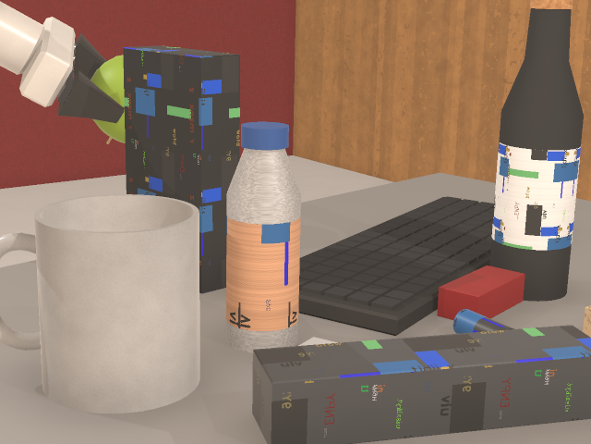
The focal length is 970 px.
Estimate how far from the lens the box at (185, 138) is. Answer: It's 71.1 cm away.
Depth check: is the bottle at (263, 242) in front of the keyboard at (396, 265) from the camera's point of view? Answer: yes
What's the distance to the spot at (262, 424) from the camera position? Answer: Estimated at 50.5 cm.
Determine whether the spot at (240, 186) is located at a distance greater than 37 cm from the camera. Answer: yes
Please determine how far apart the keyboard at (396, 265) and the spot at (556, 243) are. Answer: They're about 12.1 cm apart.
